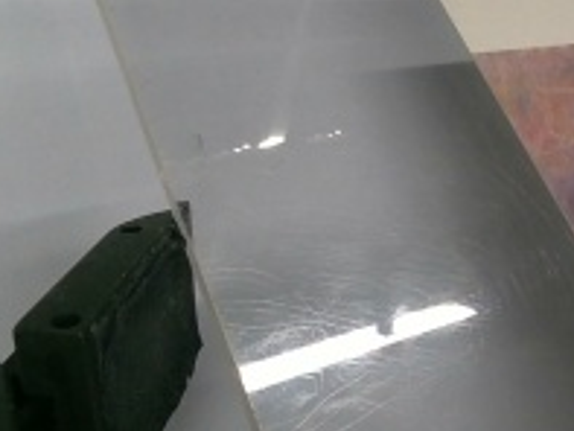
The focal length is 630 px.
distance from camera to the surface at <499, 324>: 0.133 m
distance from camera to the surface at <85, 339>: 0.067 m
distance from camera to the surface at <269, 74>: 0.145 m
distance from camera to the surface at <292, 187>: 0.137 m
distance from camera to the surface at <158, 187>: 0.128 m
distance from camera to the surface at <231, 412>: 0.117 m
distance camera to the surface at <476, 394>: 0.122 m
